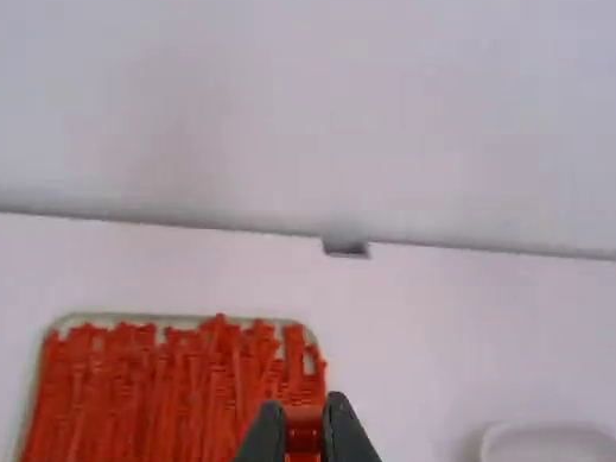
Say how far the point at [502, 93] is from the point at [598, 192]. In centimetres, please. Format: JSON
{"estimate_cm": 26.9}
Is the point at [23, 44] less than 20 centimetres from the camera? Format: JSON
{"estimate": false}
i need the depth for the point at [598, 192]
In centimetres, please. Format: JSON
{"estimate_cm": 66.5}
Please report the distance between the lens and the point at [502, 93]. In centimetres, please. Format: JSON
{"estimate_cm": 51.7}
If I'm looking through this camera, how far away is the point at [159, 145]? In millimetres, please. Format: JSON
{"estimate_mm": 495}
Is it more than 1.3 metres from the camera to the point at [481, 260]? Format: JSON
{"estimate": false}
